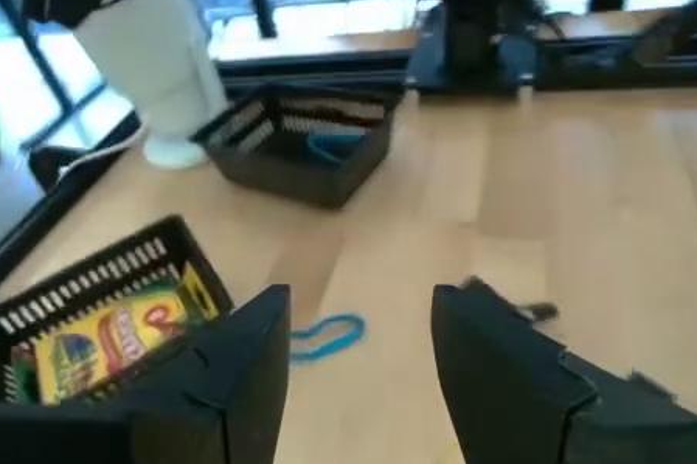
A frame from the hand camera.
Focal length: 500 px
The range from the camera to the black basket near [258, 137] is 496 mm.
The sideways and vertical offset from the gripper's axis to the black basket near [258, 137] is 66 mm to the left and 37 mm down.
